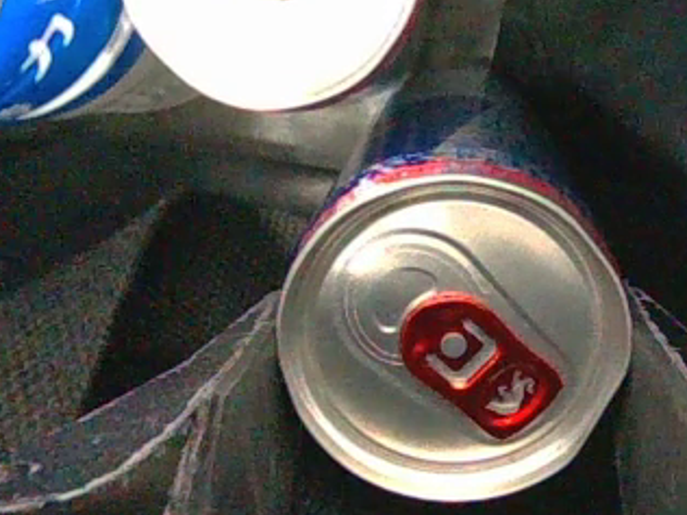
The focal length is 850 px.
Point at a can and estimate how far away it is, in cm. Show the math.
Location: (451, 324)
Edge pixels: (357, 475), (555, 166)
Size in the image = sqrt((555 - 357)**2 + (475 - 166)**2) = 367 px
True size ~ 5.4 cm
Distance = focal length * true size / size in the image = 850 * 5.4 / 367 = 12.5 cm
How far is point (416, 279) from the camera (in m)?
0.125
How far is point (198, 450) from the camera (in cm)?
8.8
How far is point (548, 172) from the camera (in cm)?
13.0
